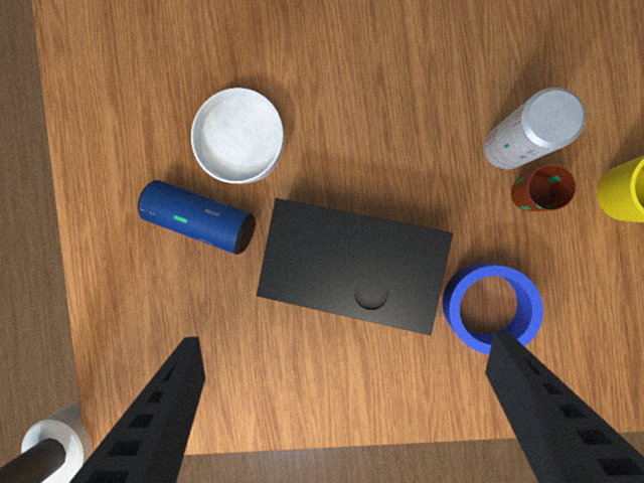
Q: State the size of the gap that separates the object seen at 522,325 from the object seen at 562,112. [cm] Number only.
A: 11.1
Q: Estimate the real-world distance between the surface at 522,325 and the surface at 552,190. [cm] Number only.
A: 15.8
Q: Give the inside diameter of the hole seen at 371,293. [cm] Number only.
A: 3.6
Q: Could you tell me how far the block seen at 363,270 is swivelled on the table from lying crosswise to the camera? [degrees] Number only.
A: 11
